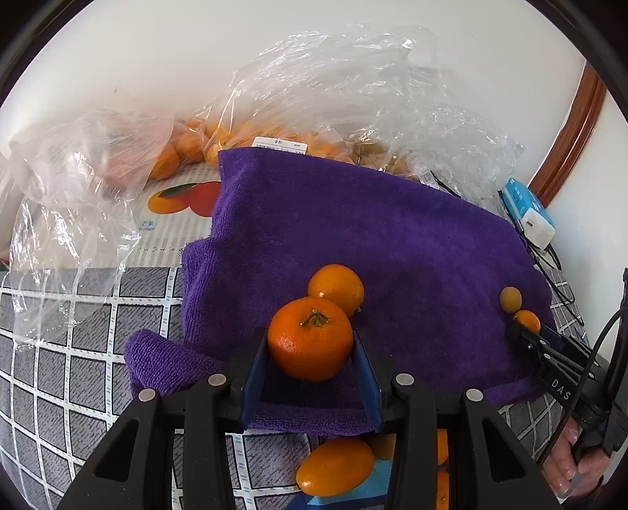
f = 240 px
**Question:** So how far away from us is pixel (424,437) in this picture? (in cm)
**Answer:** 4.9 cm

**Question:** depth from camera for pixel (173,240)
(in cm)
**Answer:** 17.2 cm

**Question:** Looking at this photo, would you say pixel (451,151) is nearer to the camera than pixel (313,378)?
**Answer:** no

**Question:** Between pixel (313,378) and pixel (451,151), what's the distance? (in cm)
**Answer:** 33.4 cm

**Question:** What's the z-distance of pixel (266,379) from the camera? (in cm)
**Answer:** 12.1 cm

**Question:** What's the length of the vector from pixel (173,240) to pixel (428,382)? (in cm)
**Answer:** 21.7 cm

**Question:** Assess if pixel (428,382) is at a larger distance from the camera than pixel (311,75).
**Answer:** no

